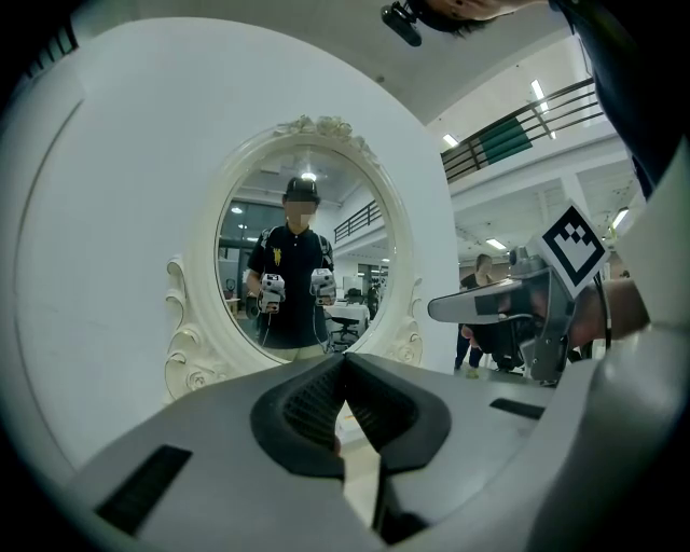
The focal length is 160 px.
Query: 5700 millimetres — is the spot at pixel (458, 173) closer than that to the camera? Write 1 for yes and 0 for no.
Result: 1
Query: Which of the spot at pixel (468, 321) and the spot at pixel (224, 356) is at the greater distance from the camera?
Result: The spot at pixel (224, 356)
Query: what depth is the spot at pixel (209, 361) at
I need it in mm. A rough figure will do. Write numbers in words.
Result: Two hundred thirty-nine millimetres
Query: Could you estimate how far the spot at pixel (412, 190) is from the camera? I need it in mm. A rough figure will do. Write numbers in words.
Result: Five hundred forty millimetres
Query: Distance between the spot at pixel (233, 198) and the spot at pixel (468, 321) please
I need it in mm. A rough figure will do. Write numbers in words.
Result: Four hundred sixty-two millimetres
